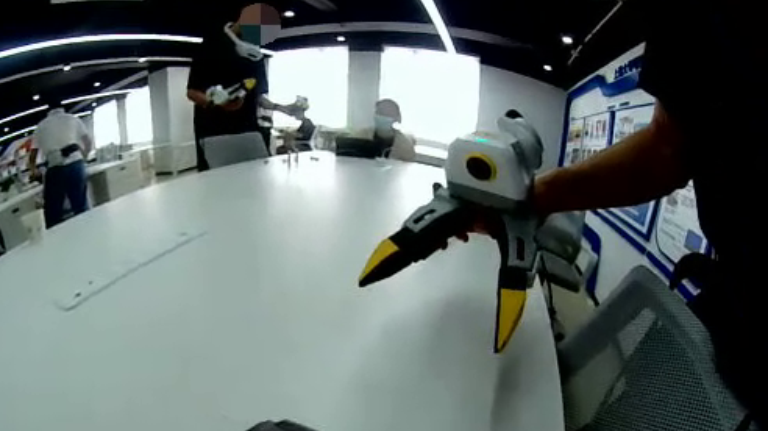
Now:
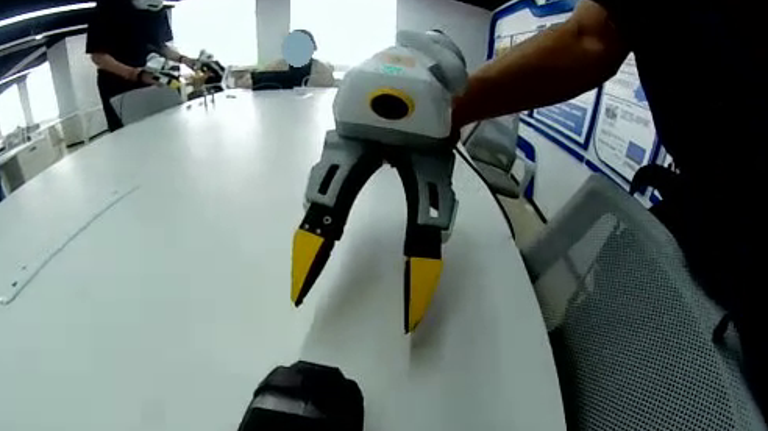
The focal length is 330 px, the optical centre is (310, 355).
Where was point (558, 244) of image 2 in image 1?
[597, 337]
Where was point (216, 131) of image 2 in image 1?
[296, 189]
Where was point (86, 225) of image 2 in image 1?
[157, 256]
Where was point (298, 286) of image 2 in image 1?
moved
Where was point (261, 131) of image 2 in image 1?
[339, 197]
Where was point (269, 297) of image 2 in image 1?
[302, 357]
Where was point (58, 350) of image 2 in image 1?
[105, 359]
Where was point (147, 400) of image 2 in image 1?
[170, 422]
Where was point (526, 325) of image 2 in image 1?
[549, 419]
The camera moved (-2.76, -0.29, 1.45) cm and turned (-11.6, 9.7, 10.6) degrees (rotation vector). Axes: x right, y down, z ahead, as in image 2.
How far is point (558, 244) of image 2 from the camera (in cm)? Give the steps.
Match in image 1: (597, 337)
Lens distortion: too large to triangulate
Depth by eye ≈ 29.8 cm
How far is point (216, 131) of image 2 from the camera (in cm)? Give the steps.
Match in image 1: (296, 189)
Lens distortion: too large to triangulate
Depth by eye ≈ 68.3 cm
